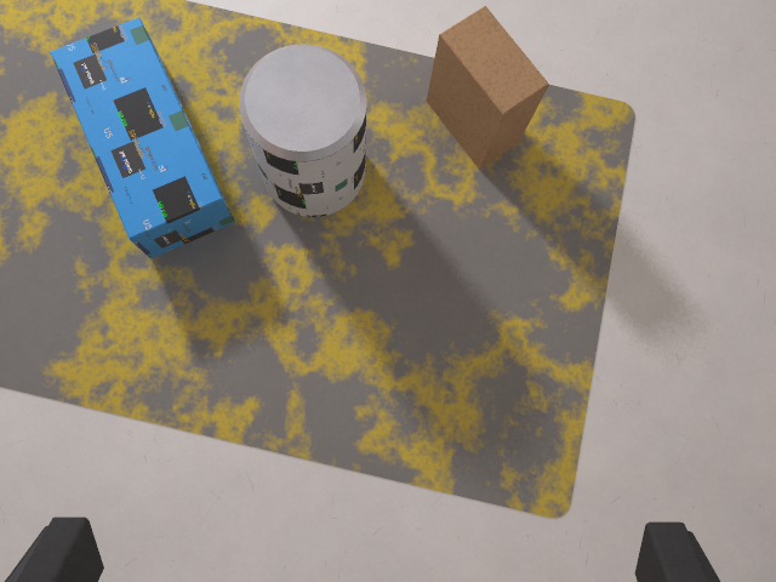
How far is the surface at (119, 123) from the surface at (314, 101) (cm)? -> 14.5
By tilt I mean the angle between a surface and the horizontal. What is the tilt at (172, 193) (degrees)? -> 0
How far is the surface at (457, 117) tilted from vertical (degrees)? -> 0
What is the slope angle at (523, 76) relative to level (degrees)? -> 0
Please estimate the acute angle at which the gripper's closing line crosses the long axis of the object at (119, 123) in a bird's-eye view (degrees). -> 64
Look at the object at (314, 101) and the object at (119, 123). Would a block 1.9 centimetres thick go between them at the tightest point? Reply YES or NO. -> YES
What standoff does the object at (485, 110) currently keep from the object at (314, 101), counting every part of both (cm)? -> 6.2
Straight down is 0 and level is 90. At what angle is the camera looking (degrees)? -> 13
